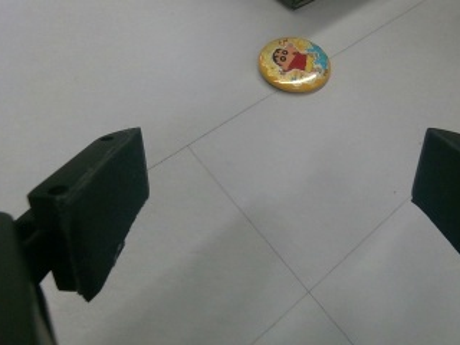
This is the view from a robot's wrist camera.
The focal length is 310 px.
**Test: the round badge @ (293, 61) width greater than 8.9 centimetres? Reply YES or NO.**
NO.

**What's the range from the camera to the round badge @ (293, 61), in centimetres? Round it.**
18

